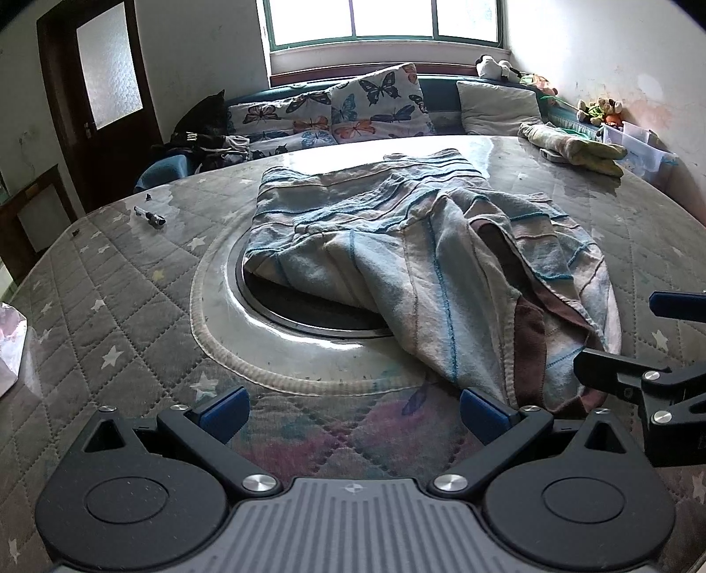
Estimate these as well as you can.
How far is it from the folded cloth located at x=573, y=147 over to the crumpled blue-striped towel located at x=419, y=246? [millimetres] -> 426 millimeters
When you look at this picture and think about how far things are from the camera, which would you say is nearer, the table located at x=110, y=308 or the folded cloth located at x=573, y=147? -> the table
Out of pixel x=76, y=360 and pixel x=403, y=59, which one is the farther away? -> pixel x=403, y=59
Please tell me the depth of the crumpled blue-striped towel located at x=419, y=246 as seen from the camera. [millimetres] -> 253 millimeters
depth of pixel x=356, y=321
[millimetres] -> 223 millimeters
